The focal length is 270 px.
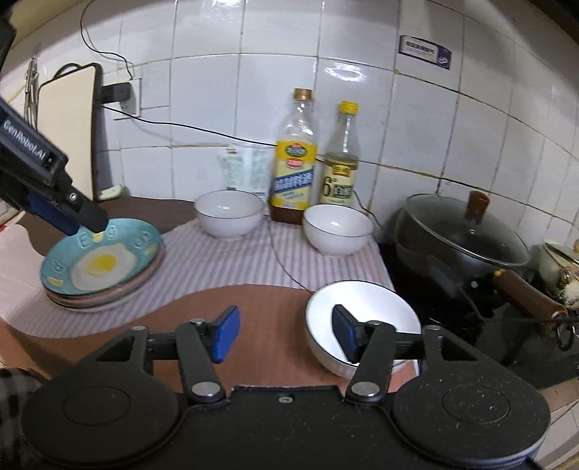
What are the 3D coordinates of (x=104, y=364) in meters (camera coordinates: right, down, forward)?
(-0.051, 0.032, 0.057)

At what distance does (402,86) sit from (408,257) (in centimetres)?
34.7

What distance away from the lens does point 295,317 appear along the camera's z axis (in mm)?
334

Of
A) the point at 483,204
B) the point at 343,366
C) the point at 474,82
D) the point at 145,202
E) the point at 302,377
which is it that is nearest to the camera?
the point at 343,366

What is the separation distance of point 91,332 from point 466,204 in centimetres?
64.3

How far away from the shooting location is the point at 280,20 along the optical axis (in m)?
0.384

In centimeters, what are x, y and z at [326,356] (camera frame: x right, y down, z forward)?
(3.5, 9.5, 22.0)

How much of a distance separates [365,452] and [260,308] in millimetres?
309

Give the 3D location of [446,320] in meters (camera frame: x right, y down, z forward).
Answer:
(0.265, 0.119, 0.378)

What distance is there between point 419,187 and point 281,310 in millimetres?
432

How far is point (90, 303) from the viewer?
25.7 centimetres

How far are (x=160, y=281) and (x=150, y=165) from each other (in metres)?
0.360

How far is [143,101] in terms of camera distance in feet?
1.585

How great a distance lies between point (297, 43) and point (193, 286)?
48.2 cm

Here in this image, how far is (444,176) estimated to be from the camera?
0.525m

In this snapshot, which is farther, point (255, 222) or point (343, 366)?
point (255, 222)

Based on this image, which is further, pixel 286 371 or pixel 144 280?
pixel 144 280

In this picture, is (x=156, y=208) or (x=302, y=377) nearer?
(x=302, y=377)

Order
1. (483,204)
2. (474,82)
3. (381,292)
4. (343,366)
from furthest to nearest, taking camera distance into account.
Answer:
(474,82) > (483,204) > (381,292) > (343,366)

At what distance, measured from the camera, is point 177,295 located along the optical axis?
1.121ft

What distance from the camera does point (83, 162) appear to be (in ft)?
1.669

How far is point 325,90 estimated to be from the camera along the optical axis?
462 mm

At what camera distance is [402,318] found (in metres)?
0.273
